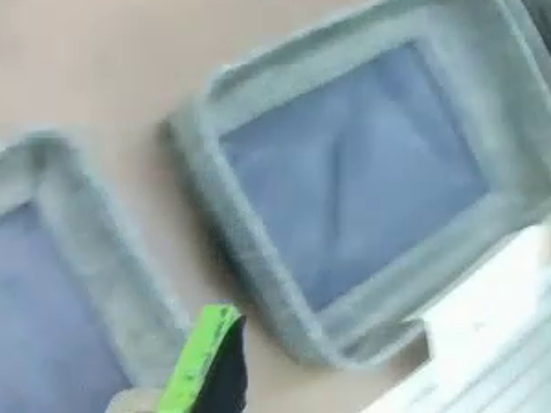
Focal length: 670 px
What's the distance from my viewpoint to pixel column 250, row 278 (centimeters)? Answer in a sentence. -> Pixel column 250, row 278 is at a depth of 46.2 cm.
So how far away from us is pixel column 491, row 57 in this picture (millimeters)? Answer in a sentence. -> The distance from the camera to pixel column 491, row 57 is 547 mm.
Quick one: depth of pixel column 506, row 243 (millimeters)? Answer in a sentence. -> Measured from the camera, pixel column 506, row 243 is 501 mm away.
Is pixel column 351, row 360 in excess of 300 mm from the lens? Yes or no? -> Yes.
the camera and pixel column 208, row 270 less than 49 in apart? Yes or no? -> Yes.
